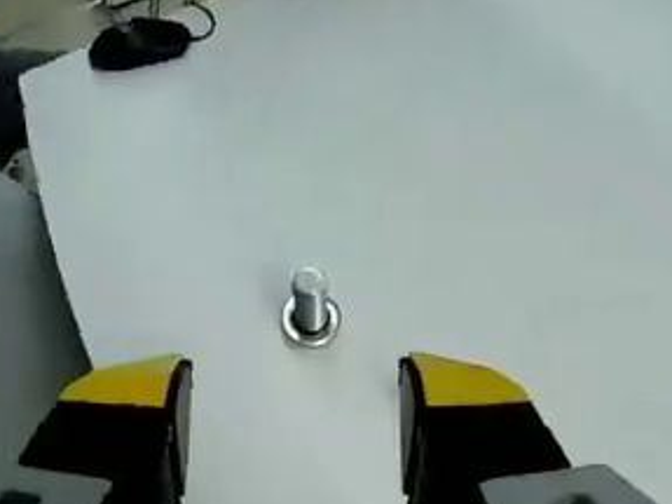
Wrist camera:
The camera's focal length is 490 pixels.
The washer near <307, 331> lies at roughly 0.313 m from the camera.
Of the two, the surface at <448, 252> and the black mouse near <132, 43>, the one nearest the camera is the surface at <448, 252>.
The distance from the washer near <307, 331> to the black mouse near <132, 43> is 0.337 m.
Along the camera's viewing axis, the surface at <638, 43> is 0.519 m out.
